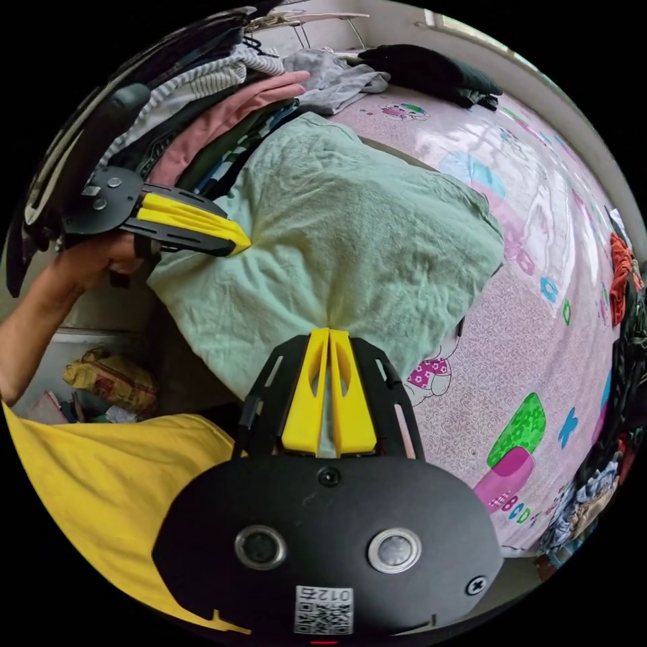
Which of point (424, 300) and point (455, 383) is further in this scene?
point (455, 383)

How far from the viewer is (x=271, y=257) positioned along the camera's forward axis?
7.70 inches

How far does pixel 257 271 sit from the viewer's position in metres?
0.195

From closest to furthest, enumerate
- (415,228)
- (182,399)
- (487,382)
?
(415,228) → (487,382) → (182,399)

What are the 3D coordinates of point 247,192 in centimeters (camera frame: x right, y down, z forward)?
(-11.2, -20.7, 23.1)

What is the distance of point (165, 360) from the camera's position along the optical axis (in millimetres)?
1476

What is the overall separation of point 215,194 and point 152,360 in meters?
2.121

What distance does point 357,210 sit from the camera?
0.180 meters

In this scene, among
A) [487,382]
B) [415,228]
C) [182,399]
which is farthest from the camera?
[182,399]

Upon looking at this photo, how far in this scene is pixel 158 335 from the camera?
1483 millimetres

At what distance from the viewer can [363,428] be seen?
0.209 feet

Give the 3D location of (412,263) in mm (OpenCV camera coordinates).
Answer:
(96, -69, 181)

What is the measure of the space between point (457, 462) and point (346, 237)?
0.372m

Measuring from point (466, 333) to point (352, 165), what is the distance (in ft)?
0.937

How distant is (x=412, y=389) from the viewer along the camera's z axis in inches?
9.95

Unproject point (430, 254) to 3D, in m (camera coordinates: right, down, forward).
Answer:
(0.120, -0.083, 0.180)

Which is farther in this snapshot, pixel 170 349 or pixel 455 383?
pixel 170 349

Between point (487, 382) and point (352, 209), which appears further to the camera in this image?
point (487, 382)

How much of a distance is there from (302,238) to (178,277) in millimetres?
179

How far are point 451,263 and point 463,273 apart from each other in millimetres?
21

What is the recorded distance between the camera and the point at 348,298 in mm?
189

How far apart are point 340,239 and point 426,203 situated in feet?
0.398

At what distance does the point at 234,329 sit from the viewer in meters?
0.201
